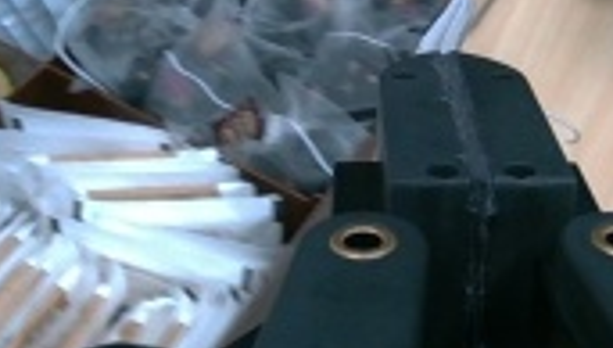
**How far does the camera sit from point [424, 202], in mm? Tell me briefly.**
Point [424, 202] sits 89 millimetres from the camera.

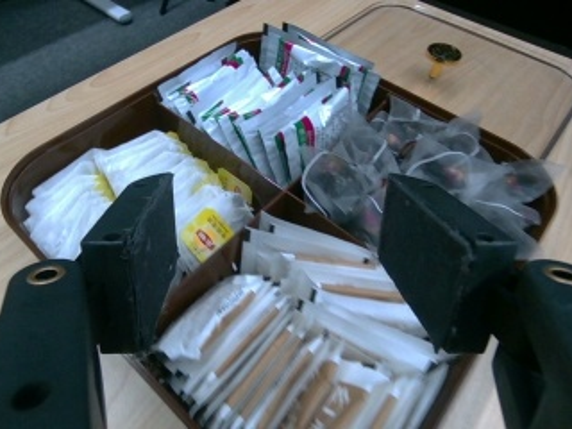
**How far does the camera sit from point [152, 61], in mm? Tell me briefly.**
Point [152, 61] sits 393 millimetres from the camera.

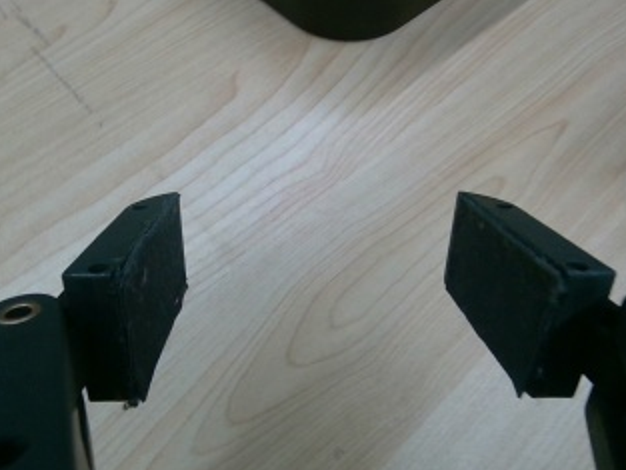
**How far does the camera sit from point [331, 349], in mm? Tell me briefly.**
Point [331, 349] sits 166 millimetres from the camera.

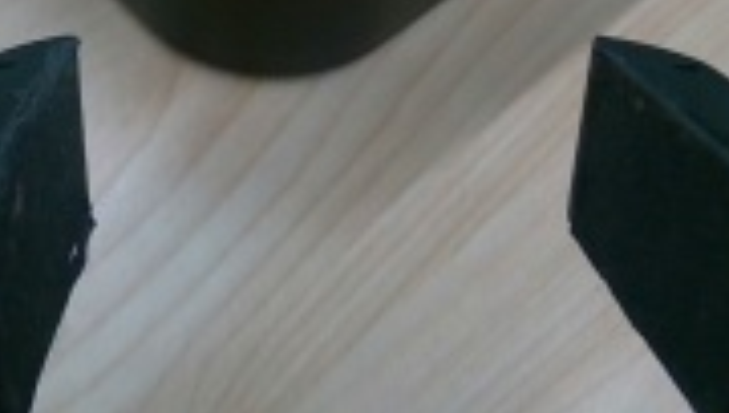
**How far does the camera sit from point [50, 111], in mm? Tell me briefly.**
Point [50, 111] sits 92 millimetres from the camera.

